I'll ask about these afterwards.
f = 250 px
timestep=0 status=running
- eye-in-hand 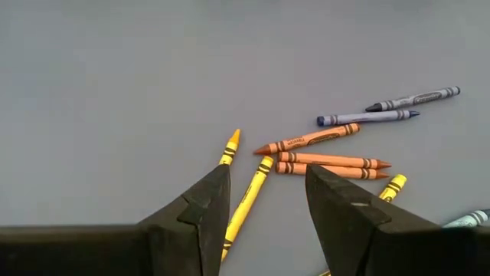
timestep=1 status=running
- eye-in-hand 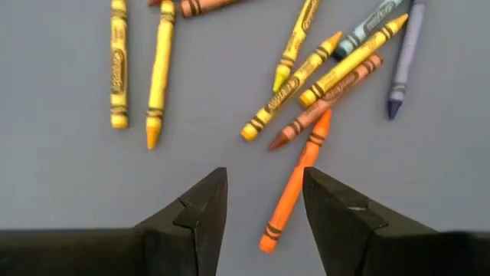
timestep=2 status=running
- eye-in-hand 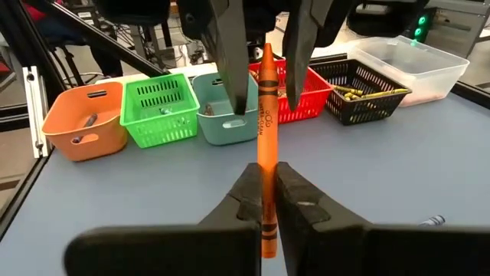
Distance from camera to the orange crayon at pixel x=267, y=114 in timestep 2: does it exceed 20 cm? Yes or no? No
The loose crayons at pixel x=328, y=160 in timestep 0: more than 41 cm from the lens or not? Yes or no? No
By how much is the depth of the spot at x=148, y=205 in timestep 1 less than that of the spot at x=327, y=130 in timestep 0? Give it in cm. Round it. 6 cm
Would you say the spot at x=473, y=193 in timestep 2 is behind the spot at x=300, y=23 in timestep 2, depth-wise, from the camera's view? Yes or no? Yes
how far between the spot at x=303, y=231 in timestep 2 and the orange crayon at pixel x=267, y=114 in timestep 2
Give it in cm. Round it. 5 cm
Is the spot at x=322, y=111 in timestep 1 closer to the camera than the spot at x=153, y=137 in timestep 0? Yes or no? Yes
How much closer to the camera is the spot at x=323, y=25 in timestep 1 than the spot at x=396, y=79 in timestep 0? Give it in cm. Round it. 7 cm
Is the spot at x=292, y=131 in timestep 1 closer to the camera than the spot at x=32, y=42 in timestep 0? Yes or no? Yes
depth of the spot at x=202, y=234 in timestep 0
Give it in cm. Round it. 6 cm
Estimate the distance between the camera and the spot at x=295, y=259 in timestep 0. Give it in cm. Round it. 17 cm
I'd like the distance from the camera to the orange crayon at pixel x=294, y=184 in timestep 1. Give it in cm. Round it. 15 cm
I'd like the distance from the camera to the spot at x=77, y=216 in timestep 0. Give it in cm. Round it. 18 cm
